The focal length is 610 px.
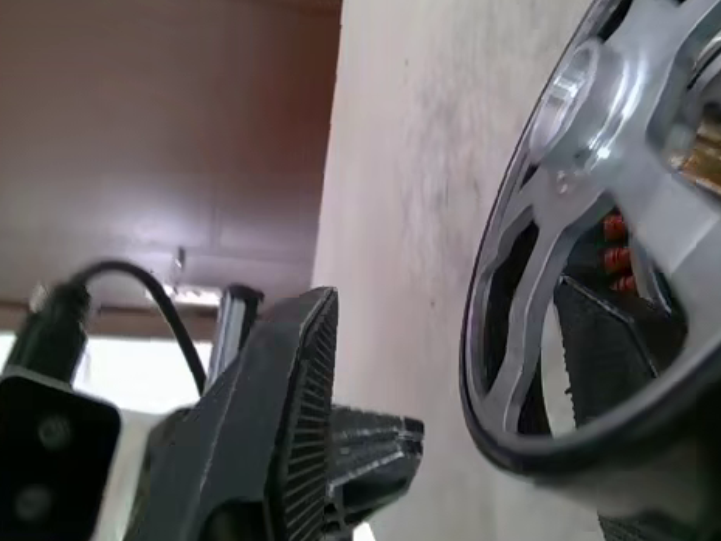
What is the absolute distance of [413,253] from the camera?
342mm

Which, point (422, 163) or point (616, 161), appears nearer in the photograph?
point (616, 161)

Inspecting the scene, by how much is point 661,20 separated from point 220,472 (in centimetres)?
7.9

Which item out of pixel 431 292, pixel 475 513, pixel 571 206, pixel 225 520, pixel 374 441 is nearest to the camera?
pixel 225 520

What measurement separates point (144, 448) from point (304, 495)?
5.25 inches

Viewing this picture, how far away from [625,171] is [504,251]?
3.3 cm

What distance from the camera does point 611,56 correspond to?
3.27 inches

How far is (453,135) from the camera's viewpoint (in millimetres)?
292

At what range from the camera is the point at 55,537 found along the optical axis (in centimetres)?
16.9

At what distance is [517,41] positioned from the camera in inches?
8.98

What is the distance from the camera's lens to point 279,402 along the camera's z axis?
68mm

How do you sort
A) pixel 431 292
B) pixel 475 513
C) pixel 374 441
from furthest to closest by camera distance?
pixel 431 292
pixel 475 513
pixel 374 441

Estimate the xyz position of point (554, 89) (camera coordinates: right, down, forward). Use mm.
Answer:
(30, -28, 93)

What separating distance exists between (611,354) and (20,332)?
7.10 inches

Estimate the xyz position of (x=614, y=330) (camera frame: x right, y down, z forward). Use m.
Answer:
(0.033, 0.008, 0.079)

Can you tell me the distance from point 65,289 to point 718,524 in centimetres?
19.7

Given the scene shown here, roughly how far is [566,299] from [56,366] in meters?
0.157

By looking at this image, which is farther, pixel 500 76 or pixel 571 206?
pixel 500 76

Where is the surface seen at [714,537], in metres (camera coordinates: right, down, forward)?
(0.038, 0.029, 0.064)

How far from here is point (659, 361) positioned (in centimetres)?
7.1

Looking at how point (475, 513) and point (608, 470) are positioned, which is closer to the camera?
point (608, 470)

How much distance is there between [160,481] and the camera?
0.065 m

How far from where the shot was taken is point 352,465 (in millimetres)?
149
